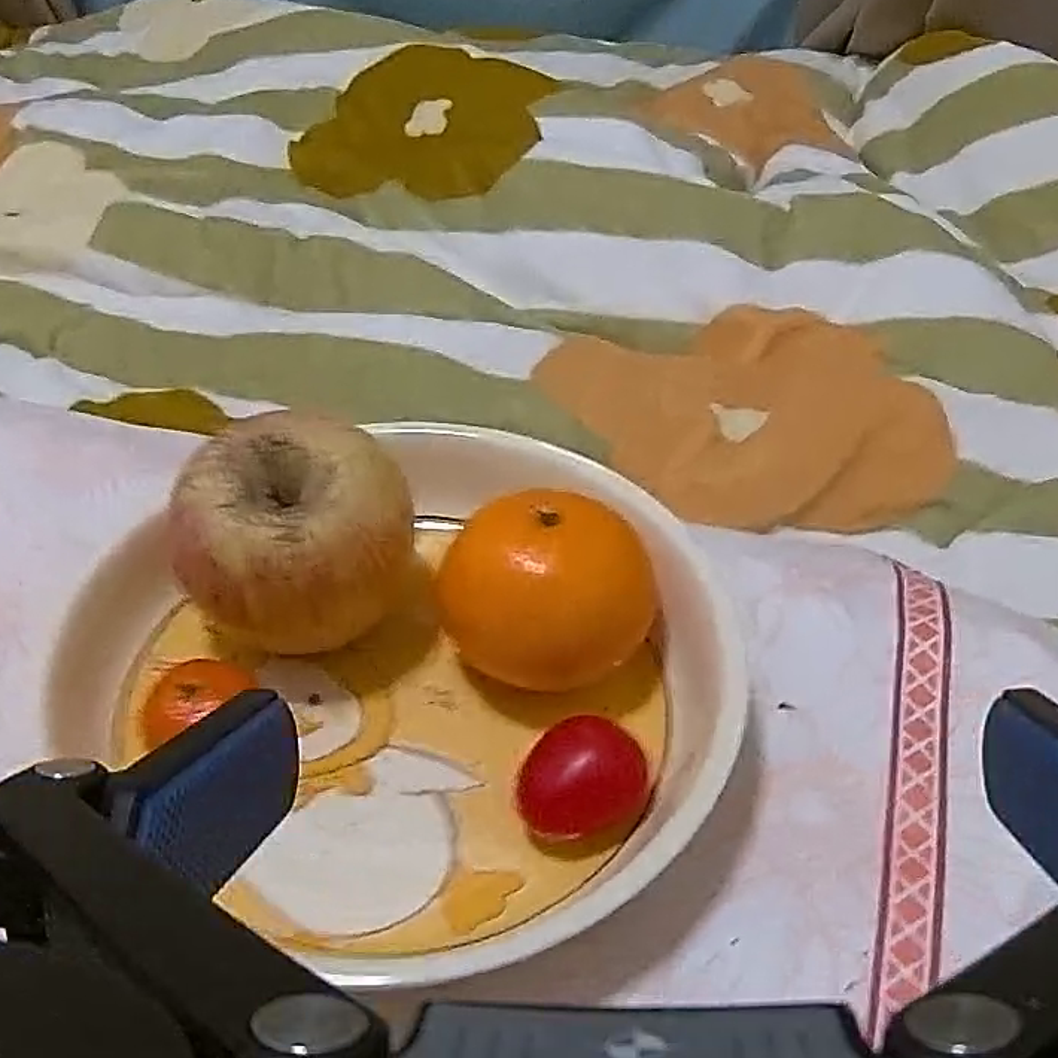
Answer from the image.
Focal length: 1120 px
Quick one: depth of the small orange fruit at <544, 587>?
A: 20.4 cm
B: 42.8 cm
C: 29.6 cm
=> C: 29.6 cm
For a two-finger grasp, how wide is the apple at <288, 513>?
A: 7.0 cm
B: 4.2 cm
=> A: 7.0 cm
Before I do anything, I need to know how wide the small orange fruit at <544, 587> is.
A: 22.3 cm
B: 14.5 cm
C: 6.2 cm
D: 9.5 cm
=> C: 6.2 cm
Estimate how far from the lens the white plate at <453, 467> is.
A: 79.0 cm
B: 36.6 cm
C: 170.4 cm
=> B: 36.6 cm
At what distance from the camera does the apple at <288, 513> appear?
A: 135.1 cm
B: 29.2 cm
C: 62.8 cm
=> B: 29.2 cm
